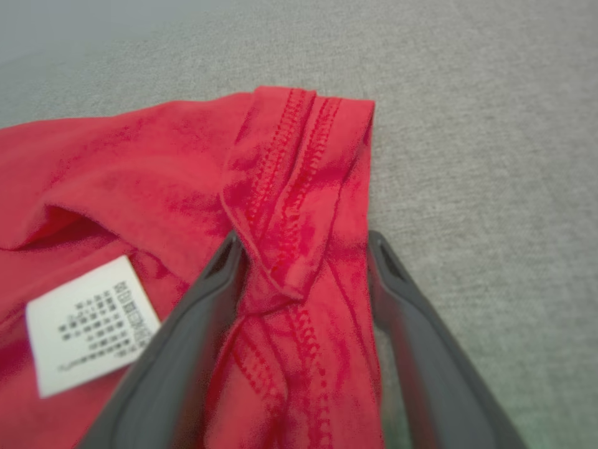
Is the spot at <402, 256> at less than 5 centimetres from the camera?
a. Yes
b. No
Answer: b
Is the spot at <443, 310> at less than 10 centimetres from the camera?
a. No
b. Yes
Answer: b
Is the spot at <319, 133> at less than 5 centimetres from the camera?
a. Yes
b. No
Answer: b
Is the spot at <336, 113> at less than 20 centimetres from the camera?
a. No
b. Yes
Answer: b
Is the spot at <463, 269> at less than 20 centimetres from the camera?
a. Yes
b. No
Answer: a
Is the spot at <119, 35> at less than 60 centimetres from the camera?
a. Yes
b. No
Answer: a
